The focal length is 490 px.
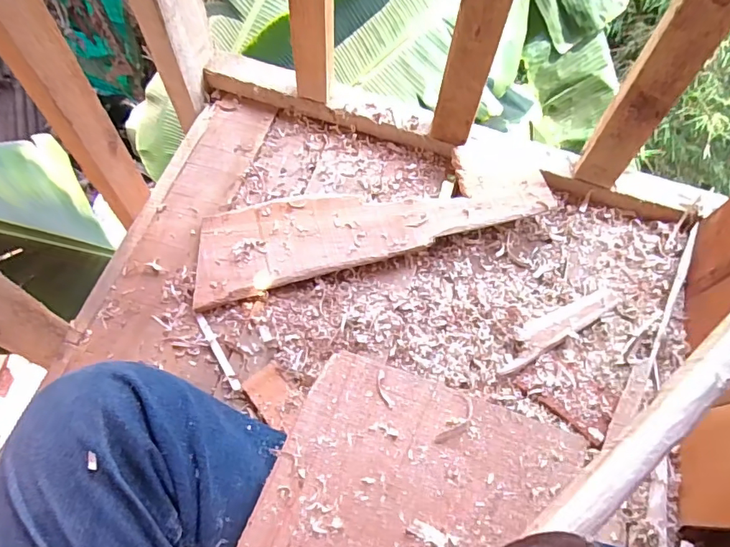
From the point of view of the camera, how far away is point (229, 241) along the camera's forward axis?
62.3 cm

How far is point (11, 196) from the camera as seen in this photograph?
899 mm

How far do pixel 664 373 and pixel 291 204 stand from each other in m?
0.496

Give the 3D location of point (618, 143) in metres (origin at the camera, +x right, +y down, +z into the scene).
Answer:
(0.305, -0.156, 0.595)

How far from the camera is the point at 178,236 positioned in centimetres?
64.4

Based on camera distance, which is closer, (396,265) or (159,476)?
(159,476)

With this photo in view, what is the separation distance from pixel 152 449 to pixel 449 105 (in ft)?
1.695

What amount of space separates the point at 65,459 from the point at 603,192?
65.7cm

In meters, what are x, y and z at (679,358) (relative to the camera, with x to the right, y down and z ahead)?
(0.370, 0.101, 0.581)

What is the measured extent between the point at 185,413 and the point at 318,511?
0.370ft

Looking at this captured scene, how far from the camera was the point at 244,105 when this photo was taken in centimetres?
73.3

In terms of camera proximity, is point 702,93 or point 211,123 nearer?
point 211,123

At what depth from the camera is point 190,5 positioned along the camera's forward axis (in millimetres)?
648

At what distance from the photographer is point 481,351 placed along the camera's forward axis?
59.0 centimetres

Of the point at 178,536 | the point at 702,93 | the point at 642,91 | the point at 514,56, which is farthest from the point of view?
the point at 702,93

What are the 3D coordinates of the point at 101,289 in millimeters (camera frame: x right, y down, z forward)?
(-322, 20, 605)

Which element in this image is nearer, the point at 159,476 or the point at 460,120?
the point at 159,476

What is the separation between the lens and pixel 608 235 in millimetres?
664

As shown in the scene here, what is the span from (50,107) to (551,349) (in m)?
0.589

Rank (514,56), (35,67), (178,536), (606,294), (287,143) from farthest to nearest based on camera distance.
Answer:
1. (514,56)
2. (287,143)
3. (606,294)
4. (35,67)
5. (178,536)

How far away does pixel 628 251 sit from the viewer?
654 mm

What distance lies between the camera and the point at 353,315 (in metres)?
0.596

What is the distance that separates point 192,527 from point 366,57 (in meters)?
1.360
